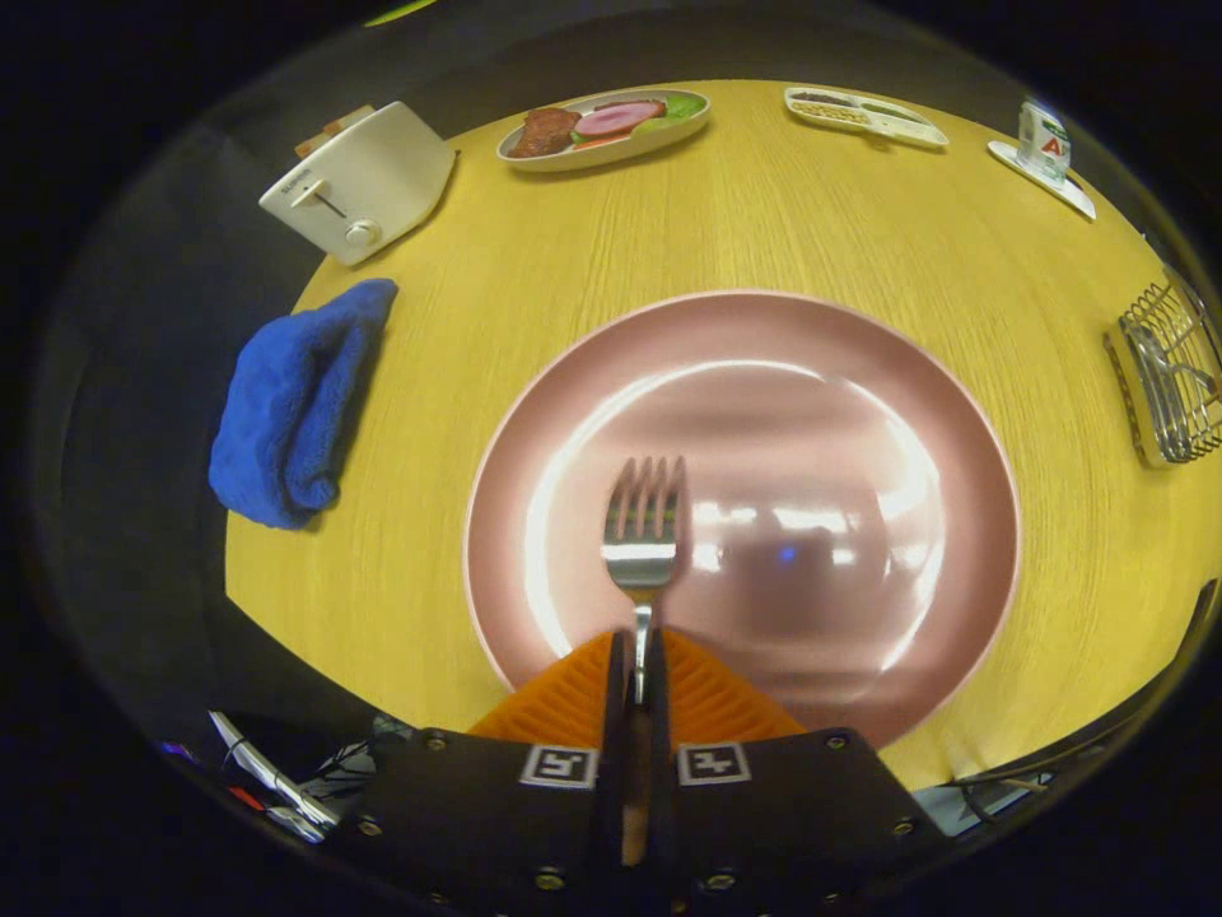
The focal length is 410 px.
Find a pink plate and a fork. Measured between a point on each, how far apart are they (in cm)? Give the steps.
Pink plate: pixel (842, 587), depth ≈ 12.4 cm
Fork: pixel (644, 504), depth ≈ 14.1 cm
Offset in the image plane ≈ 7.6 cm
Depth offset = 14.1 - 12.4 = 1.7 cm
Distance = √(offset in the image plane² + depth offset²) = √(7.6² + 1.7²) = 7.8 cm
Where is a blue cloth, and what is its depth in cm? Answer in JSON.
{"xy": [299, 364], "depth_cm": 15.8}
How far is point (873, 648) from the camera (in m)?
0.112
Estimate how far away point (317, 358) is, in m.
0.170
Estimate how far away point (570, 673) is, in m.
0.106
